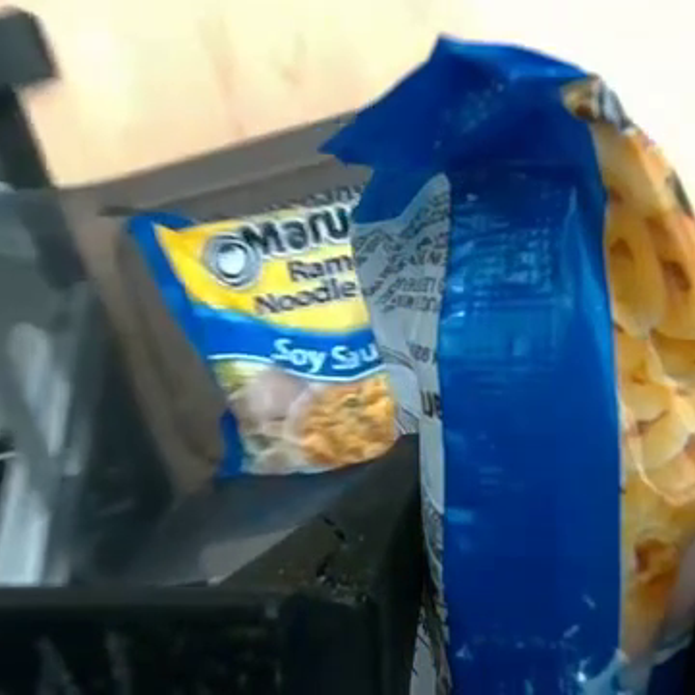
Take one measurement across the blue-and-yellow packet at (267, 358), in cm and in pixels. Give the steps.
Physical size ≈ 11.0 cm
Endpoints: (245, 215), (285, 472)
Size in pixels = √((285 - 245)² + (472 - 215)²) = 260 px
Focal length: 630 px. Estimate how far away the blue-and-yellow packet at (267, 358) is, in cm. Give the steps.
Depth = focal length · physical size / size in pixels = 630 · 11.0 / 260 = 26.7 cm
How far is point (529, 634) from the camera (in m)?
0.062
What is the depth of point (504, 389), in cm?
6.0
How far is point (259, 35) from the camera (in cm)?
25.5
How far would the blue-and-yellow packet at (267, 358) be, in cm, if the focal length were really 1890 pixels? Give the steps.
Depth = focal length · physical size / size in pixels = 1890 · 11.0 / 260 = 80.0 cm
